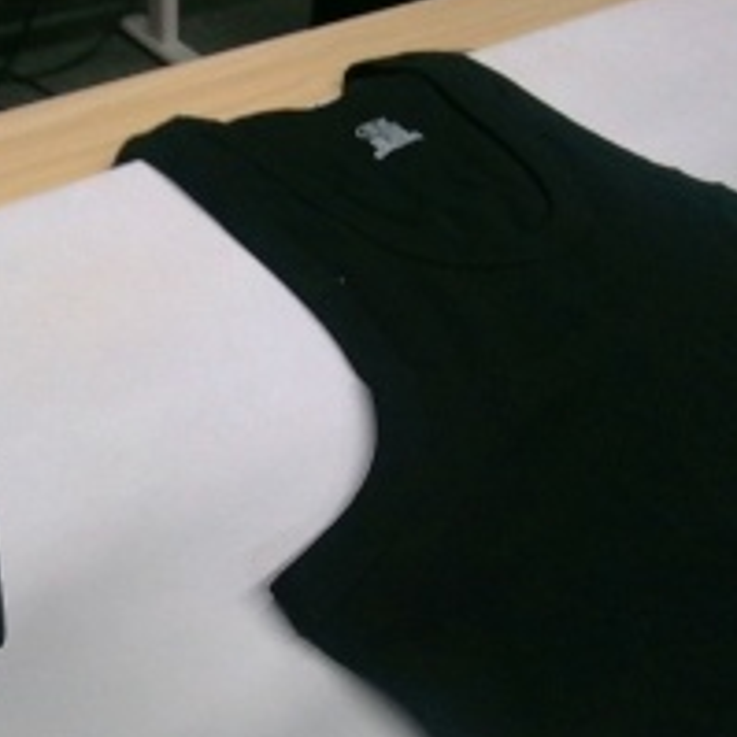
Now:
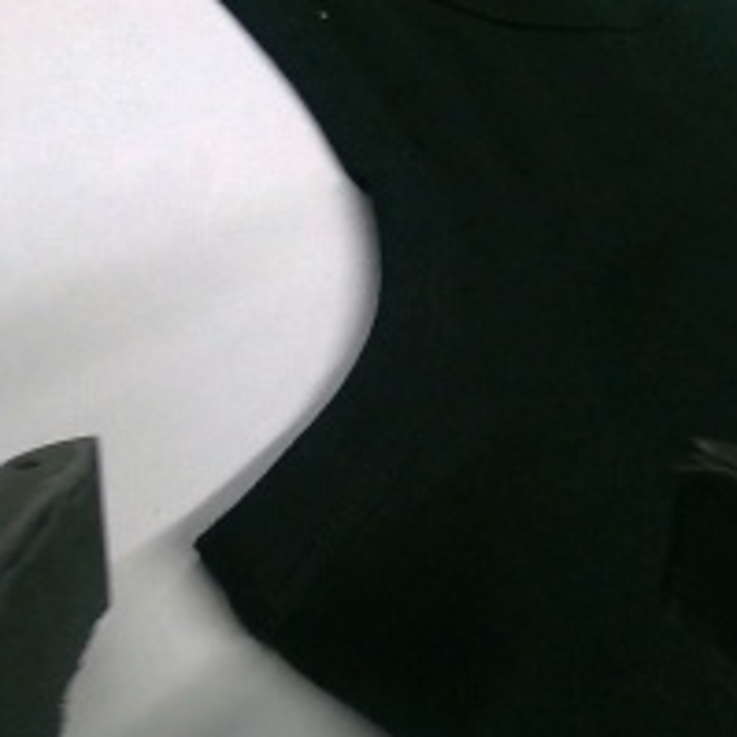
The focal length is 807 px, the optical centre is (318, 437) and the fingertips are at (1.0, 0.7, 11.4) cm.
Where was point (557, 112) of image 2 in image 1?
[497, 322]
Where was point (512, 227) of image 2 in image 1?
[463, 401]
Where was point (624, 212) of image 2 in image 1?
[542, 383]
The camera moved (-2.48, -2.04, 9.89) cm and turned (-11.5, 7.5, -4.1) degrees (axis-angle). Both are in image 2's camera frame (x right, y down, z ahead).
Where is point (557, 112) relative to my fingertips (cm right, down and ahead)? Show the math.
Match in image 1: (497, 322)
Lens distortion: small
Corrected for the turn = (497, 322) rotated by (11.5, -7.5, 4.1) degrees = (408, 164)
Shift in x = 408 − 557 = -149 px
Pixels from centre = 408 − 318 = 90 px
Depth = (focal length × move right − pixels from centre × move ahead) ÷ shift = (807 × (-2.48) − 90 × 9.89) ÷ (-149) = (-2001.36 − 890.1) ÷ (-149) = -2891.46 ÷ (-149) = 19.4 cm
Right of the camera = (x − centre x) × depth ÷ focal length = (557 − 318) × 19.4 ÷ 807 = 5.7 cm
Down from the camera = (y − centre y) × depth ÷ focal length = (112 − 437) × 19.4 ÷ 807 = -7.8 cm
From the fingertips = (right, down, depth) − fingertips = (5.7, -7.8, 19.4) − (1.0, 0.7, 11.4) = (4.7, -8.5, 8.0) cm
Between the fingers? no
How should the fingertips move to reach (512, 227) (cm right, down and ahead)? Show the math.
Match in image 1: (463, 401)
Lens distortion: small
Corrected for the turn = (463, 401) rotated by (11.5, -7.5, 4.1) degrees = (366, 244)
Shift in x = 366 − 512 = -146 px
Pixels from centre = 366 − 318 = 48 px
Depth = (focal length × move right − pixels from centre × move ahead) ÷ shift = (807 × (-2.48) − 48 × 9.89) ÷ (-146) = (-2001.36 − 474.72) ÷ (-146) = -2476.08 ÷ (-146) = 17.0 cm
Right of the camera = (x − centre x) × depth ÷ focal length = (512 − 318) × 17.0 ÷ 807 = 4.1 cm
Down from the camera = (y − centre y) × depth ÷ focal length = (227 − 437) × 17.0 ÷ 807 = -4.4 cm
From the fingertips = (right, down, depth) − fingertips = (4.1, -4.4, 17.0) − (1.0, 0.7, 11.4) = (3.1, -5.1, 5.6) cm
Between the fingers? no
